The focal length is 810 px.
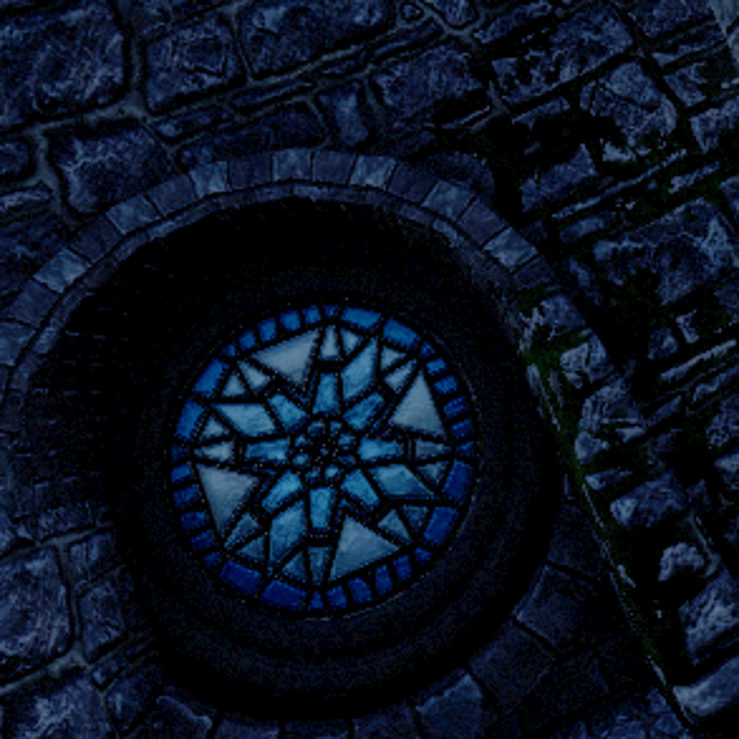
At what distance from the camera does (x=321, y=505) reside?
586 cm

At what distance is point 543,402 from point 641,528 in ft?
3.31

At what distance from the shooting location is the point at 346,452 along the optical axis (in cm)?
586

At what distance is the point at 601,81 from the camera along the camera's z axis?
4.61 m

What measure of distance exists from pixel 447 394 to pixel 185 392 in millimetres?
1776

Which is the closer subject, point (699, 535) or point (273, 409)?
point (699, 535)

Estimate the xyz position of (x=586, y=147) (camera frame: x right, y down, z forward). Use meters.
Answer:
(1.31, -1.34, 4.61)

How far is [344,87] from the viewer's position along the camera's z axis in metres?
4.80

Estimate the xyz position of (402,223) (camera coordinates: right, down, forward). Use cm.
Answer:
(21, -87, 476)

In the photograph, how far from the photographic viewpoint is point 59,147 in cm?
498

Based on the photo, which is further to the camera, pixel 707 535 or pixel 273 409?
pixel 273 409

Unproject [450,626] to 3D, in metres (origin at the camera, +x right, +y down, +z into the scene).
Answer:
(0.58, 1.62, 5.61)

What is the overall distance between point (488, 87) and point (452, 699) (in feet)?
12.4

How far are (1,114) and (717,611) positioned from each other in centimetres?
484

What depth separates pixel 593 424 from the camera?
14.1 feet

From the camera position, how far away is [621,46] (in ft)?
15.1

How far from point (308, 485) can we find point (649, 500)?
2.45m

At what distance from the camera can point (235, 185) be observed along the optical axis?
187 inches

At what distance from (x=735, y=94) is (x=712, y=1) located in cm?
275

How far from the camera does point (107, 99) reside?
496 centimetres
